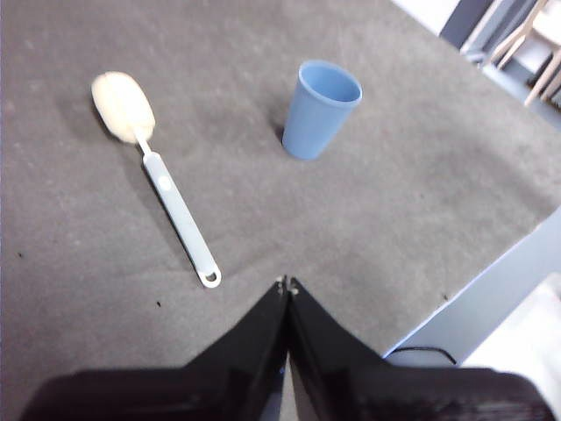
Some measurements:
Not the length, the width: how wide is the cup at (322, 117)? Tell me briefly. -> Best guess: 6.9 centimeters.
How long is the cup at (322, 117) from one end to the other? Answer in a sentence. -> That's around 12.0 centimeters.
